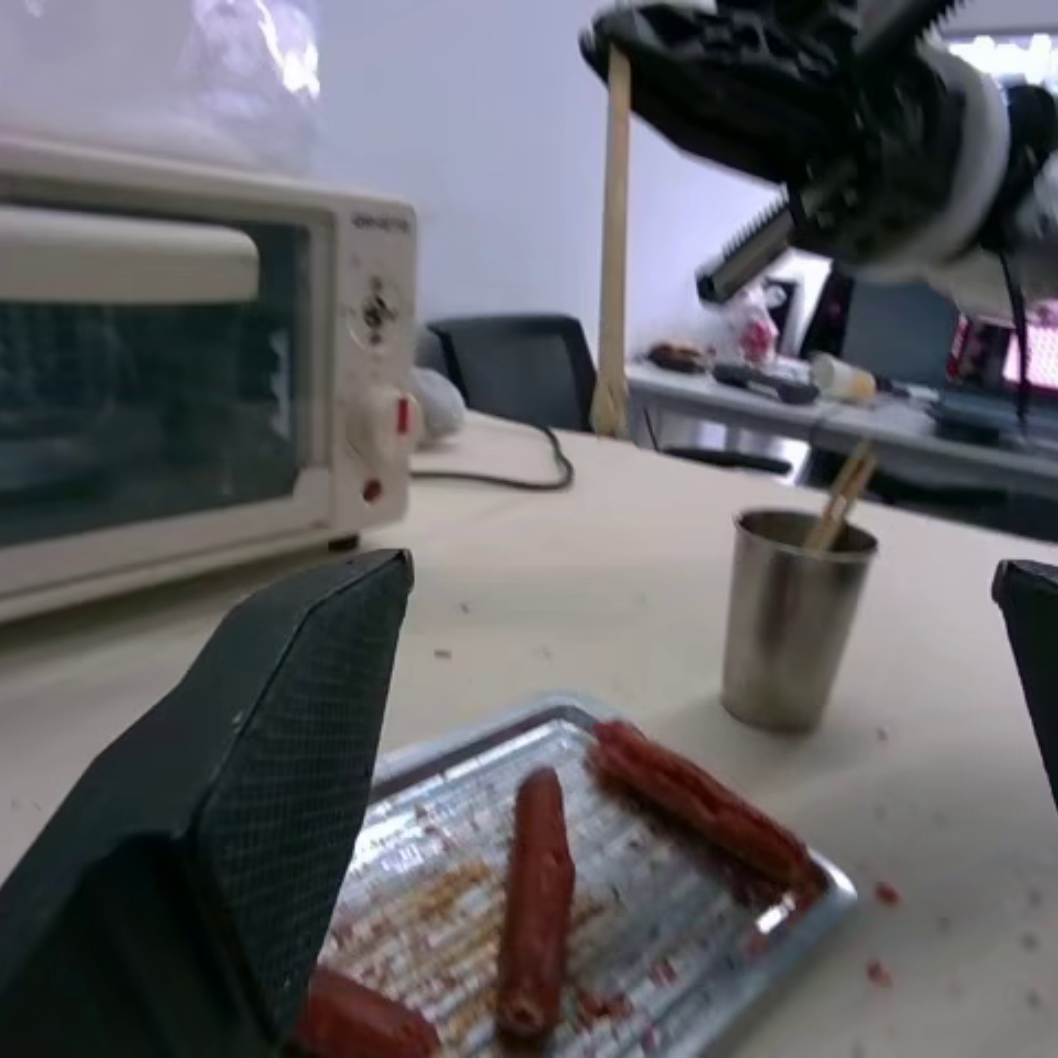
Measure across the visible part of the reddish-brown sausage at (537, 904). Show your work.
Real size ≈ 1.7 cm
Endpoints: (507, 902), (569, 908)
Apparent size = sqrt((569 - 507)^2 + (908 - 902)^2) = 62 px
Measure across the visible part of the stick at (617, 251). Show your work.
Real size ≈ 10.7 cm
Endpoints: (608, 434), (627, 58)
Apparent size = sqrt((627 - 608)^2 + (434 - 58)^2) = 376 px
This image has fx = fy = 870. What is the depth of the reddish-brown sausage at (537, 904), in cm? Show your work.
Distance = focal length * real size / apparent size = 870 * 1.7 / 62 = 23.9 cm
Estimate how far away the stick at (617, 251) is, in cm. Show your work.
Distance = focal length * real size / apparent size = 870 * 10.7 / 376 = 24.8 cm
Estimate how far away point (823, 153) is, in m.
0.25
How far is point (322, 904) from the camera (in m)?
0.07
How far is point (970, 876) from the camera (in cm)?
28.7
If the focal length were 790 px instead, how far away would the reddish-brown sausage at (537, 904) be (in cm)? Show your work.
Distance = focal length * real size / apparent size = 790 * 1.7 / 62 = 21.7 cm
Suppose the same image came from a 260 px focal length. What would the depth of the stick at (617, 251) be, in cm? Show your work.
Distance = focal length * real size / apparent size = 260 * 10.7 / 376 = 7.4 cm
